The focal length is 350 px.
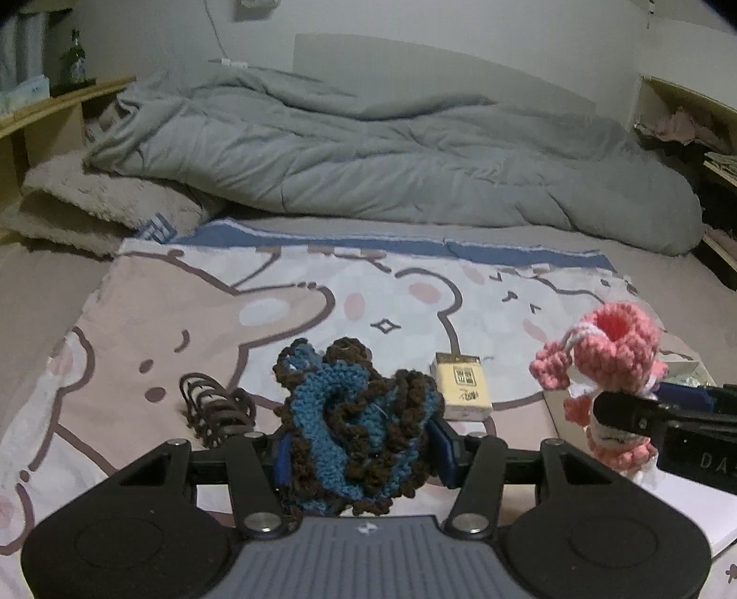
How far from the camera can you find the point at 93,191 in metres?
0.47

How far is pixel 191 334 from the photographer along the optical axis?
15.42 inches

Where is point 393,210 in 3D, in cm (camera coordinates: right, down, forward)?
(5.0, -18.0, 69.9)

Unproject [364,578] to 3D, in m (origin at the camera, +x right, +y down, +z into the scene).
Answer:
(-0.001, 0.043, 0.043)

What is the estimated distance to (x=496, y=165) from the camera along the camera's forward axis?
752 mm

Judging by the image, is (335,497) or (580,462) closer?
(580,462)

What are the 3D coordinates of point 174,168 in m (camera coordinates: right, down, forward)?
(-0.350, -0.247, 0.540)

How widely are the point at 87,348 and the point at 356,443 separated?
1.306 feet

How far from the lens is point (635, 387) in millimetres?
135

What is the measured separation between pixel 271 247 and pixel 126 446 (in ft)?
1.15

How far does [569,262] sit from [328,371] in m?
0.67

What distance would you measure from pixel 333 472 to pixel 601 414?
5.57 inches

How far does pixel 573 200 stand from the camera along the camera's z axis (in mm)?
762

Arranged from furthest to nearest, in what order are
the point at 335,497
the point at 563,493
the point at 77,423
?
the point at 77,423 > the point at 335,497 > the point at 563,493

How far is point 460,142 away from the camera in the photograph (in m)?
0.85

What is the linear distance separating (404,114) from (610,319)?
0.94 m

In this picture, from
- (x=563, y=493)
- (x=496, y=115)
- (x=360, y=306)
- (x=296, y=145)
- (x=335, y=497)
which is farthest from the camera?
(x=496, y=115)

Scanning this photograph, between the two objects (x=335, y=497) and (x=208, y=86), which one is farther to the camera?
(x=208, y=86)

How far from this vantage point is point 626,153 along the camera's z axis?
0.94 metres

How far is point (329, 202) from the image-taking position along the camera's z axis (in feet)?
2.19

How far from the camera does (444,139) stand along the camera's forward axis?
0.86m

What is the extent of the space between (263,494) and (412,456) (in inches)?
2.50

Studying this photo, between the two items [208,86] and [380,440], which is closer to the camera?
[380,440]
